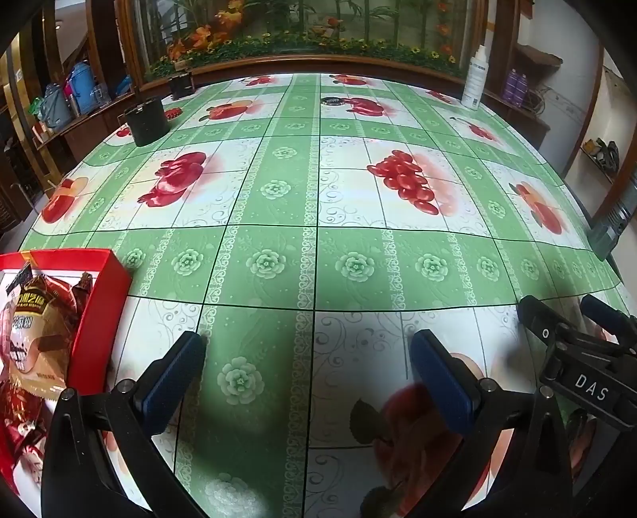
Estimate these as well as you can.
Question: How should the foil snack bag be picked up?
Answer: Gently, without crushing it.

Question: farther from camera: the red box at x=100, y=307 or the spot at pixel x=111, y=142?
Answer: The spot at pixel x=111, y=142.

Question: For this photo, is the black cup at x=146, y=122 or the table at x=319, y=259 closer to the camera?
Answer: The table.

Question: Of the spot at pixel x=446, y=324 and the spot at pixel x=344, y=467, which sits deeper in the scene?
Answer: The spot at pixel x=446, y=324.

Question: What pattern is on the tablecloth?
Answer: It has green and white checks with red fruit and pale flowers.

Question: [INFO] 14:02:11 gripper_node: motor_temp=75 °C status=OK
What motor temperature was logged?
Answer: The logged motor temperature was 75 °C.

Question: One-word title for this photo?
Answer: Tabletop

